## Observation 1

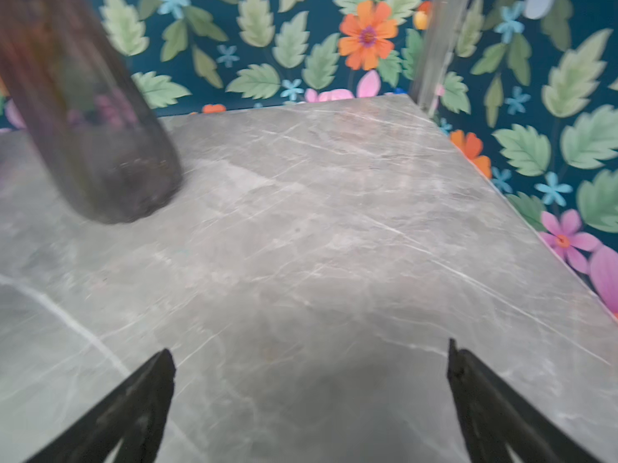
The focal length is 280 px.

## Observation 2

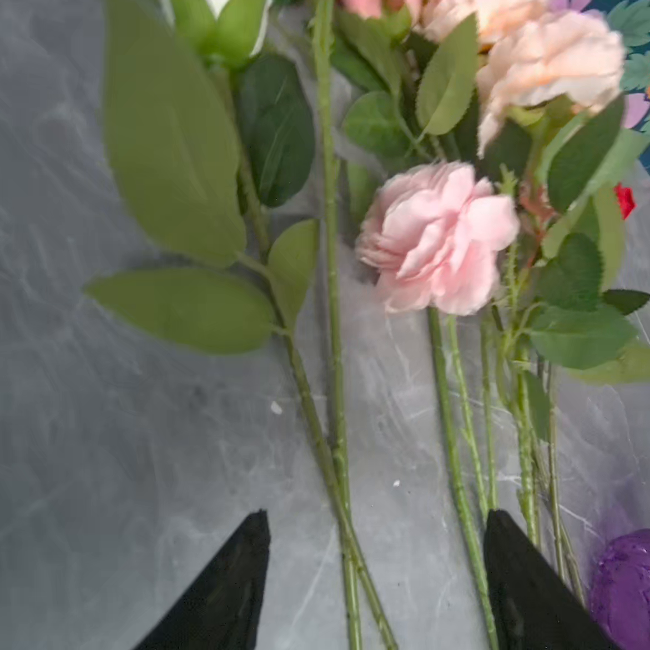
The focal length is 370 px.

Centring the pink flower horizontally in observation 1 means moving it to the left.
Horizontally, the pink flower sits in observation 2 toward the right.
